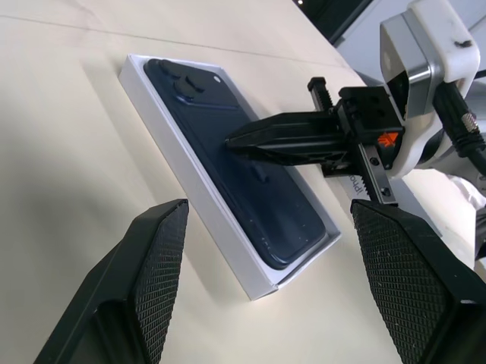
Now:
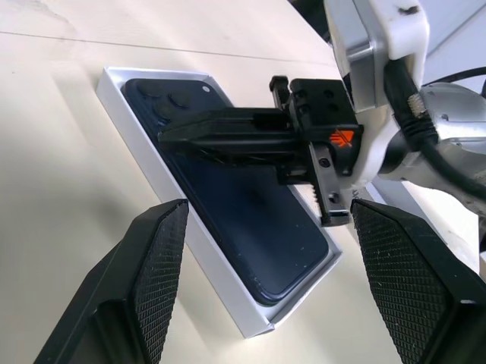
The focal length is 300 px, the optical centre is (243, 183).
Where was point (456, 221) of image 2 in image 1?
[453, 219]
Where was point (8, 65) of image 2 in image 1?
[42, 50]
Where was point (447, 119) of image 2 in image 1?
hidden
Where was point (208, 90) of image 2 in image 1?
[219, 80]
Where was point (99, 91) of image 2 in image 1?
[122, 78]
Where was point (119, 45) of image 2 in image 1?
[138, 37]
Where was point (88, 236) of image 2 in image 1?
[113, 201]
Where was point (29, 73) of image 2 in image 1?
[60, 58]
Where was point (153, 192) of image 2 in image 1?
[170, 168]
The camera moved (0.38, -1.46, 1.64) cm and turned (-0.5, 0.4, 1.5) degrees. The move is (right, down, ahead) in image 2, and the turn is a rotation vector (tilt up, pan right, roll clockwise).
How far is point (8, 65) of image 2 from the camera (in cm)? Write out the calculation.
Same point in image 1: (42, 50)
Lens distortion: small
Corrected for the turn = (42, 50) rotated by (0.5, -0.4, -1.5) degrees = (35, 52)
Parallax in x = 35 - 8 = 27 px
Pixels from centre = 35 - 243 = -208 px
Depth = (focal length · move right - pixels from centre · move ahead) / parallax = (300 · 0.38 - (-208) · 1.64) / 27 = (114 - (-341.12)) / 27 = 455.12 / 27 = 16.9 cm
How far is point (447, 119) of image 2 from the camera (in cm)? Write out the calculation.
Same point in image 1: hidden, so can't triangulate
Depth ≈ 16.8 cm
